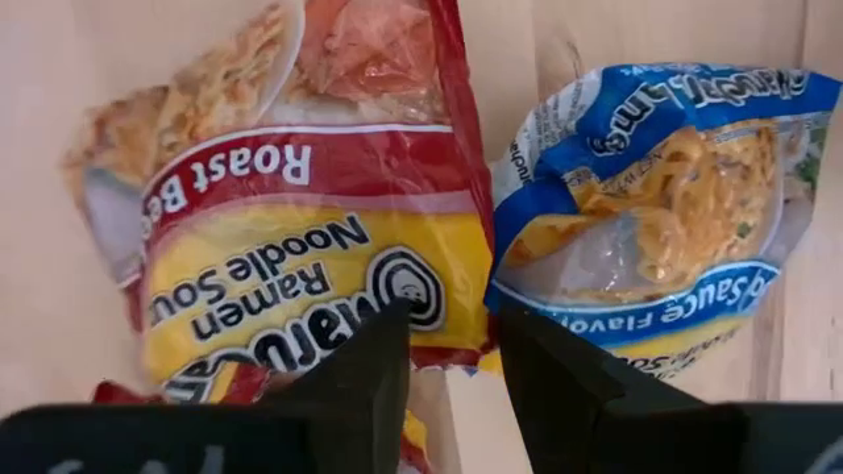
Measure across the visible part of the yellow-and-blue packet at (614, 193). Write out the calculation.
Physical size ~ 9.6 cm
Edge pixels: (493, 163), (797, 240)
Size in the image = sqrt((797 - 493)**2 + (240 - 163)**2) = 314 px
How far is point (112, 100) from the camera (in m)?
0.131
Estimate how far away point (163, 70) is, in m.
0.130
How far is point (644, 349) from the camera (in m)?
0.116
